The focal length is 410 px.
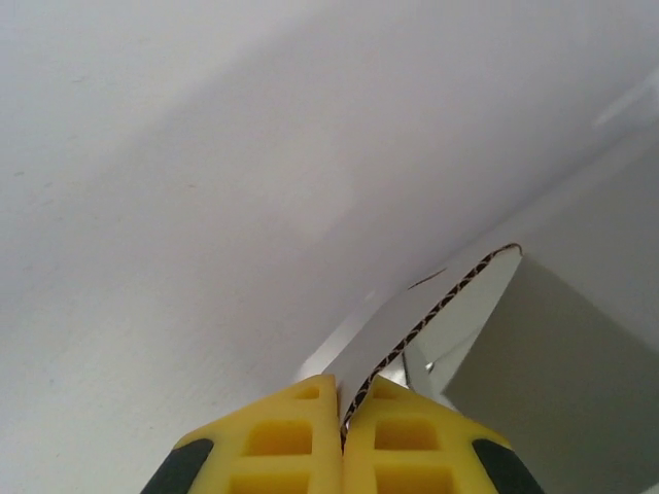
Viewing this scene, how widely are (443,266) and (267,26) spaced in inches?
5.04

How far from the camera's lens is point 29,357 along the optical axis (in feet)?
0.462

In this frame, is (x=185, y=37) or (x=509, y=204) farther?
(x=509, y=204)

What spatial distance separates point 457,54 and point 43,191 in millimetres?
184

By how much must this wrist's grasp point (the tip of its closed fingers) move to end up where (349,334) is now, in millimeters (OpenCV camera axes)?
(8, 3, 80)

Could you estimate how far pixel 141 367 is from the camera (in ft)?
0.495

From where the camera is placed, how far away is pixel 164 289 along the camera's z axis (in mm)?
153

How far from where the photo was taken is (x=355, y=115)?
0.574 feet

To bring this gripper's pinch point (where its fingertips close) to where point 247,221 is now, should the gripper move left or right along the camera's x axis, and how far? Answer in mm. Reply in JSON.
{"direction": "left", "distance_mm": 33}

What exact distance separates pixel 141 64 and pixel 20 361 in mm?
116

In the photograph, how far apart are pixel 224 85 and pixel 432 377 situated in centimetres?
15.2

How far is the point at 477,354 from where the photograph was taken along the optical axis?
0.600ft

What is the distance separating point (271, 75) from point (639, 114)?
20.2 cm

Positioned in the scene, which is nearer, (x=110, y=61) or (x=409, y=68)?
(x=110, y=61)

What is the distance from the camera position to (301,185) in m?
0.168

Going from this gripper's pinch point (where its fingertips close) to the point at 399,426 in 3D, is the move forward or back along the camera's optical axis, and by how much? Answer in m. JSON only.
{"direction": "back", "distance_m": 0.023}

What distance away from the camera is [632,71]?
0.219m

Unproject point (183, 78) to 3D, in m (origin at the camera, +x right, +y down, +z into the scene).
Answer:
(-0.055, -0.065, 0.155)

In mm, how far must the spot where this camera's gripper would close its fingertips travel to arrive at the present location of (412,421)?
27

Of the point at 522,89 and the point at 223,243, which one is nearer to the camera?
the point at 223,243

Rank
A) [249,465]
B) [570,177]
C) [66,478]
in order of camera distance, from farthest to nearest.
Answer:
[570,177], [66,478], [249,465]

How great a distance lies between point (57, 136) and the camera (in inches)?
5.64

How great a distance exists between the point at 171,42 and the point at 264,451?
0.492 ft

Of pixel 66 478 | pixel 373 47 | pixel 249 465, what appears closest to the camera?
pixel 249 465

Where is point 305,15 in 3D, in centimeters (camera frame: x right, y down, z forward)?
(-0.9, -9.8, 16.9)

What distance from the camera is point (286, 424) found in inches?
2.78

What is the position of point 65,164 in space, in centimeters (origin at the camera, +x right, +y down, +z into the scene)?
(-9.4, -3.0, 14.4)
